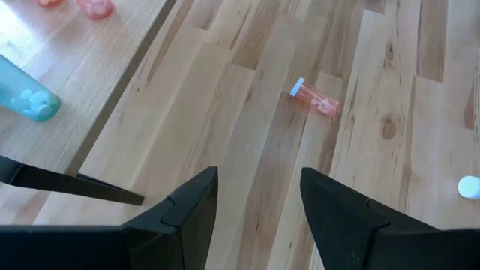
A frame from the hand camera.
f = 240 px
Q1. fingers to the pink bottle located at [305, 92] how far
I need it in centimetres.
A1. Roughly 24.2 cm.

